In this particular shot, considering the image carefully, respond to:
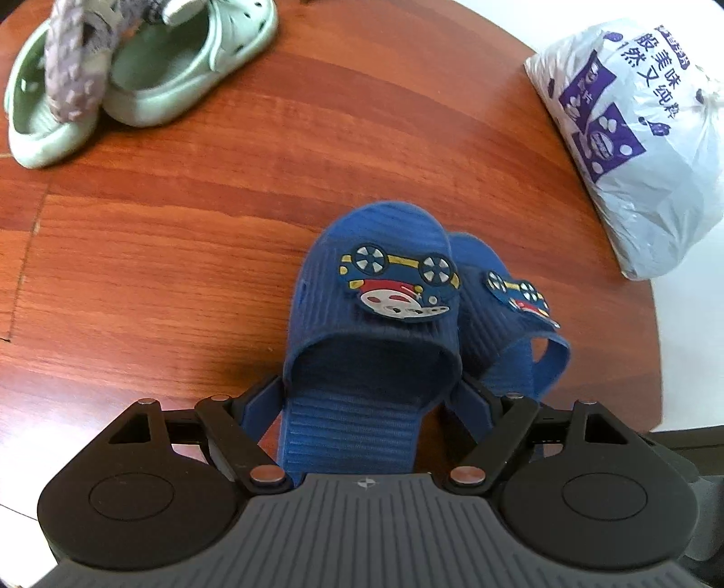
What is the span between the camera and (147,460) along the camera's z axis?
58 mm

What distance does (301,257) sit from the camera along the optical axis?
191 mm

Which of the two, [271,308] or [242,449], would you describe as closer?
[242,449]

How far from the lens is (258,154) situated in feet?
0.64

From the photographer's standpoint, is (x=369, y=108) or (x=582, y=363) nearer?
(x=369, y=108)

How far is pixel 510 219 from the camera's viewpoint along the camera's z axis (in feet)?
0.94

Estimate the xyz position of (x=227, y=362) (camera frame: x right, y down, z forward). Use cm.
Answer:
(-7.2, 3.2, 16.0)

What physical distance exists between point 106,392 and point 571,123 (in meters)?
0.52

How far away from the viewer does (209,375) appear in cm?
15.4

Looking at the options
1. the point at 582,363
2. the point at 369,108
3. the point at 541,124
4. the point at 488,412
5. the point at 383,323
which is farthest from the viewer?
the point at 541,124

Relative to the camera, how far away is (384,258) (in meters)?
0.15

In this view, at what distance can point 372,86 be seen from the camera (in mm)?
253

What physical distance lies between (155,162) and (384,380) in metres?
0.18

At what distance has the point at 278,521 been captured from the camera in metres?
0.05

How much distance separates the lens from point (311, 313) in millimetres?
132

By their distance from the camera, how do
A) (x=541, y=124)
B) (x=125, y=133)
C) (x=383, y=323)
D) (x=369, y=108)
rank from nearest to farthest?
1. (x=383, y=323)
2. (x=125, y=133)
3. (x=369, y=108)
4. (x=541, y=124)

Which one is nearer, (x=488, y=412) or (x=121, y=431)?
(x=121, y=431)

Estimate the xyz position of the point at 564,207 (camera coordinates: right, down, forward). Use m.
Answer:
(0.228, -0.108, 0.342)

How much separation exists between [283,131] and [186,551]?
0.23 metres

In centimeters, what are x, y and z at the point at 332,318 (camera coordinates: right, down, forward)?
(-1.4, 0.7, 12.7)

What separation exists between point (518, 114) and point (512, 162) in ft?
0.36

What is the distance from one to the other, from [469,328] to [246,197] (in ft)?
0.47

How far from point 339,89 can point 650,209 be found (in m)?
0.38
